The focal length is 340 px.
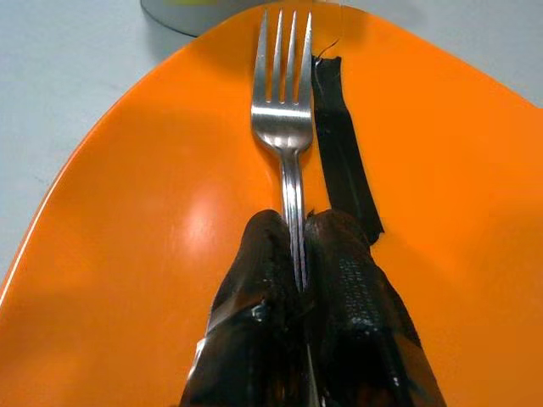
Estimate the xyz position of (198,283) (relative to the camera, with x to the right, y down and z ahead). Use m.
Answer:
(-0.021, 0.024, 0.097)

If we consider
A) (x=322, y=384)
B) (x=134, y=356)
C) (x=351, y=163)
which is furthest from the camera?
(x=351, y=163)

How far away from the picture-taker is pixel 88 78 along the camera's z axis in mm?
143

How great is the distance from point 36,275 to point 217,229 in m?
0.050

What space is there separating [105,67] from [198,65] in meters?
0.044

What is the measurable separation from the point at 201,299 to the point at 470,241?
0.304 ft

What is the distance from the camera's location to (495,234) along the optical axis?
121 millimetres

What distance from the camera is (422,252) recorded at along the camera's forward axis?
11.6 cm

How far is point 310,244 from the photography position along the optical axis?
0.085m

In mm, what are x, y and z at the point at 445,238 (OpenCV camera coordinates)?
(60, 14, 118)

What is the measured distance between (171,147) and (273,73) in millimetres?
47

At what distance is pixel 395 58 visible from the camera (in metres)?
0.151

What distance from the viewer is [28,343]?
83mm

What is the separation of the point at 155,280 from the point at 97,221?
2.8 centimetres

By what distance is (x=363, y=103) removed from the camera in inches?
5.49

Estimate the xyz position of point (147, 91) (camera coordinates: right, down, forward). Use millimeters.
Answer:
(-44, -38, 121)

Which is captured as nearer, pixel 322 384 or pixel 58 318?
pixel 322 384

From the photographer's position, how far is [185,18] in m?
0.147

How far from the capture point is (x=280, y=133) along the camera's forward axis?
4.65 inches

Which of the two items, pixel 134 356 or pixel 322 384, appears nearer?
pixel 322 384

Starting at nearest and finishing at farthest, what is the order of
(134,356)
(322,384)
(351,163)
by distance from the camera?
(322,384) < (134,356) < (351,163)

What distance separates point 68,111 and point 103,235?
0.058m
